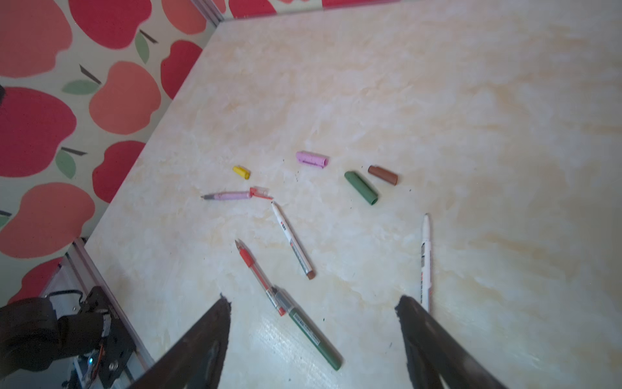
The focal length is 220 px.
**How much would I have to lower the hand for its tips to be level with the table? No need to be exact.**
8 inches

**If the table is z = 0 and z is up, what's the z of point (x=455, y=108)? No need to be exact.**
0 inches

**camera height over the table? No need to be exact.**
11 inches

